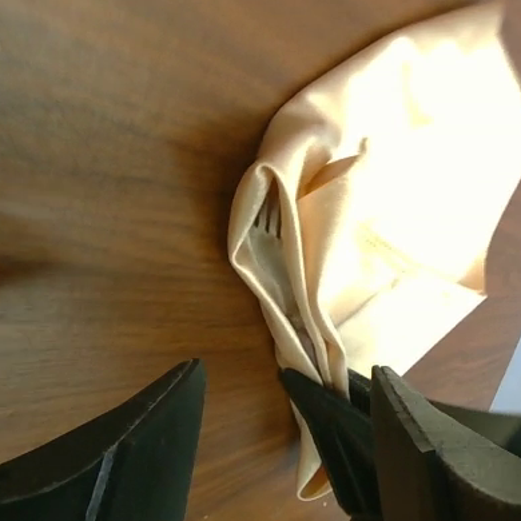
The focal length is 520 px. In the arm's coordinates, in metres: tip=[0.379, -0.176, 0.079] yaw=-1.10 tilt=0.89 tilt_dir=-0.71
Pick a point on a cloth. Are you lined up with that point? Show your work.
Cloth: at (373, 197)
Going straight down, the gripper lands at: (142, 290)
Offset right in the image ≈ 0.135 m
Offset up in the image ≈ -0.001 m
Image right, in the arm's axes = (cos(yaw), sin(yaw)) = (cos(-1.10), sin(-1.10)) = (0.454, -0.891)
Image up, in the arm's axes = (-sin(yaw), cos(yaw)) = (0.891, 0.454)
Move = offset right × image right + offset up × image up = 0.135 × (0.454, -0.891) + (-0.001) × (0.891, 0.454) = (0.060, -0.121) m
Target = tip + move = (0.379, -0.176) + (0.060, -0.121) = (0.439, -0.297) m
Length of the move = √(0.060² + (-0.121)²) = 0.135 m
Lined up (within 0.02 m)? 0.135 ≥ 0.02, so no
